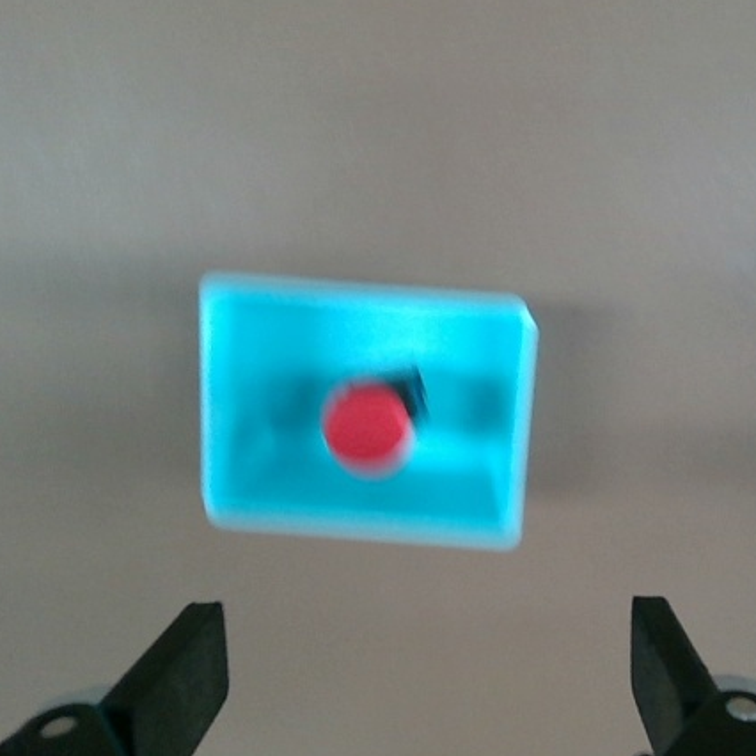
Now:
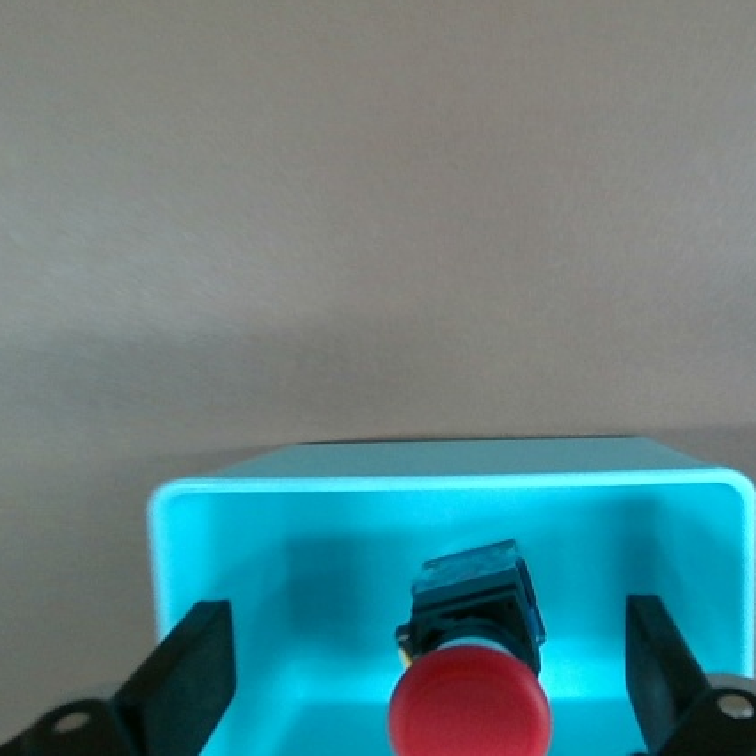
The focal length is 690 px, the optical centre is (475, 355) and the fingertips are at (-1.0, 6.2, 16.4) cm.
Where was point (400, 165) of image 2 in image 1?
[367, 116]
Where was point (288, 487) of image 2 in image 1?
[282, 300]
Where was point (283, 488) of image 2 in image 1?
[279, 301]
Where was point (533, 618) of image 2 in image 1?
[417, 399]
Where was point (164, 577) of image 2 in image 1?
[206, 346]
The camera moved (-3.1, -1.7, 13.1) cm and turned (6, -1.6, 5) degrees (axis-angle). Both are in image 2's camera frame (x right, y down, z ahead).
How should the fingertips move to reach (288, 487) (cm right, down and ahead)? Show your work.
In image 1: (282, 300)
Lens distortion: small
Corrected for the turn = (282, 300) rotated by (-6, 1.6, -5) degrees = (302, 388)
Parallax in y = 388 - 487 = -99 px
Pixels from centre = 388 - 355 = 33 px
Depth = (focal length * move down - pixels from centre * move ahead) / parallax = (690 * (-1.7) - 33 * 13.1) / (-99) = (-1173 - 432.3) / (-99) = -1605.3 / (-99) = 16.2 cm
Right of the camera = (x - centre x) * depth / focal length = (288 - 475) * 16.2 / 690 = -4.4 cm
Down from the camera = (y - centre y) * depth / focal length = (487 - 355) * 16.2 / 690 = 3.1 cm
From the fingertips = (right, down, depth) - fingertips = (-4.4, 3.1, 16.2) - (-1.0, 6.2, 16.4) = (-3.4, -3.1, -0.2) cm
Between the fingers? no
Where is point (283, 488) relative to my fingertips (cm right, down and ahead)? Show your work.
In image 1: (279, 301)
Lens distortion: small
Corrected for the turn = (279, 301) rotated by (-6, 1.6, -5) degrees = (299, 390)
Parallax in y = 390 - 488 = -98 px
Pixels from centre = 390 - 355 = 35 px
Depth = (focal length * move down - pixels from centre * move ahead) / parallax = (690 * (-1.7) - 35 * 13.1) / (-98) = (-1173 - 458.5) / (-98) = -1631.5 / (-98) = 16.6 cm
Right of the camera = (x - centre x) * depth / focal length = (283 - 475) * 16.6 / 690 = -4.6 cm
Down from the camera = (y - centre y) * depth / focal length = (488 - 355) * 16.6 / 690 = 3.2 cm
From the fingertips = (right, down, depth) - fingertips = (-4.6, 3.2, 16.6) - (-1.0, 6.2, 16.4) = (-3.6, -3.0, 0.2) cm
Between the fingers? no
